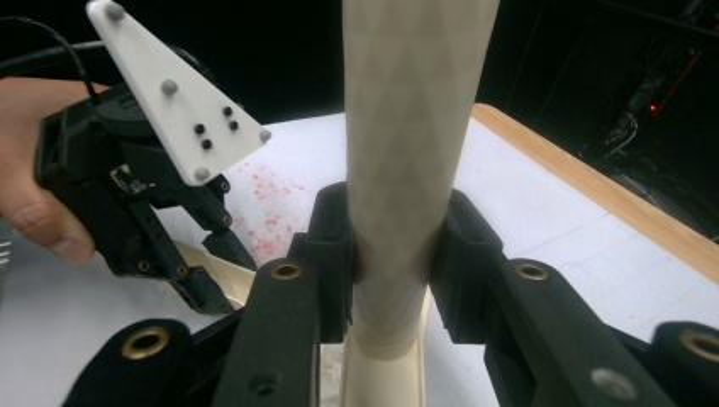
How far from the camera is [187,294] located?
21.1 cm

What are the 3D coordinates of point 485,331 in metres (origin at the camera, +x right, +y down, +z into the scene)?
(0.027, 0.028, 0.079)

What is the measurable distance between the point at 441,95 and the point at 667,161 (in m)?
2.010

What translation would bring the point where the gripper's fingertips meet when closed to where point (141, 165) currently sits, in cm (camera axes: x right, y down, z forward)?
(-11.0, -2.4, 5.8)

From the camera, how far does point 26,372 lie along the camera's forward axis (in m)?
0.203

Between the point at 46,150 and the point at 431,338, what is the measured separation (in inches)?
9.44

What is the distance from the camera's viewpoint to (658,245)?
1.219 feet

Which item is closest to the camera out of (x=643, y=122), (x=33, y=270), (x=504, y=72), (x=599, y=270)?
(x=33, y=270)

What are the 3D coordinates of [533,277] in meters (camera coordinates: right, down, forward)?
(0.033, 0.014, 0.070)

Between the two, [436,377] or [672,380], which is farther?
[436,377]

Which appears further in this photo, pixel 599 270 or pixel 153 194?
pixel 599 270

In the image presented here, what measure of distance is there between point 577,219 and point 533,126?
3.722ft

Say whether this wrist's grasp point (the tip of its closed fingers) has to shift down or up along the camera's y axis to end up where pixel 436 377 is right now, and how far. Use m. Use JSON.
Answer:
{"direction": "down", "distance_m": 0.101}

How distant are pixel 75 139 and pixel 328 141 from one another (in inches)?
10.99

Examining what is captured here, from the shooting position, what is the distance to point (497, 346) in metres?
0.073

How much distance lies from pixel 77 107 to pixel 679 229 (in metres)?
0.536

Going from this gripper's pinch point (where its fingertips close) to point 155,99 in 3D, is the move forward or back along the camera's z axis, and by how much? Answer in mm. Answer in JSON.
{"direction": "forward", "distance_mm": 27}

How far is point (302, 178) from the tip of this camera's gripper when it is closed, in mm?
261

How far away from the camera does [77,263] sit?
0.183 m

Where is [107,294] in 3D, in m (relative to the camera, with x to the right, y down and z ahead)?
(-0.167, 0.061, 0.243)

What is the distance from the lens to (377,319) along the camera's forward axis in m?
0.101

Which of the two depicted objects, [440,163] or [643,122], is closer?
[440,163]

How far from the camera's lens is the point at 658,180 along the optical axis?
63.92 inches

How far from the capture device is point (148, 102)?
0.449ft

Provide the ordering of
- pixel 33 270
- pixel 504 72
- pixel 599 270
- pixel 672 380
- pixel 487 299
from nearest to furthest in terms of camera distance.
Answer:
pixel 672 380, pixel 487 299, pixel 33 270, pixel 599 270, pixel 504 72

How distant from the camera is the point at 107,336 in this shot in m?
0.222

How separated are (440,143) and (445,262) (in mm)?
30
